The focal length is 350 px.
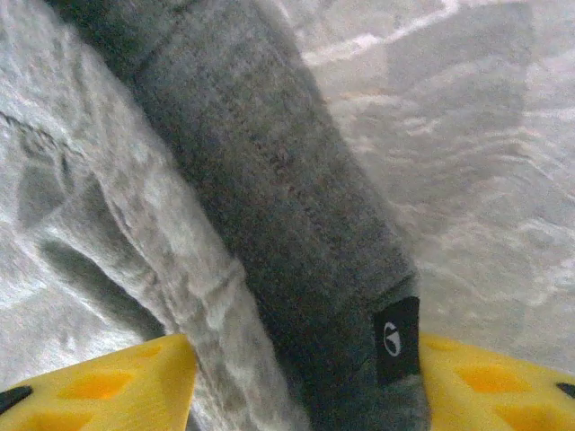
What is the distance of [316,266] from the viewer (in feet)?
0.32

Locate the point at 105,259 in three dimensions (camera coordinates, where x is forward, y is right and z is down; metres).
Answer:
(0.107, -0.056, 0.013)

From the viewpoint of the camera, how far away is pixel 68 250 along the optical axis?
0.12 metres

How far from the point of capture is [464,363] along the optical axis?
0.233 ft

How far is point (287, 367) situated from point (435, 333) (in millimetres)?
45

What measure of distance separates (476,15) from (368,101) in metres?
0.03

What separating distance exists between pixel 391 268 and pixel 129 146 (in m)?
0.08

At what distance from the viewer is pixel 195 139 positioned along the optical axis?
99 millimetres

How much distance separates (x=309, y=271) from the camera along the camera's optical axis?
100mm

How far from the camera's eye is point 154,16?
93mm

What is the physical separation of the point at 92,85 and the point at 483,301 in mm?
117

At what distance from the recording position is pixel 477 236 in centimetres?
8.4

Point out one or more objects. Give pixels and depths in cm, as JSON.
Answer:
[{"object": "black label", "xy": [395, 328], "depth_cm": 9.2}]

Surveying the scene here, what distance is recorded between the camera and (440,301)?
93mm

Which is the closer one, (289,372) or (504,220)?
(504,220)

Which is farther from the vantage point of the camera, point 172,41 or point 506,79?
point 172,41

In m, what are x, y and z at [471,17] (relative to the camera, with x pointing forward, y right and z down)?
(0.070, 0.037, -0.040)
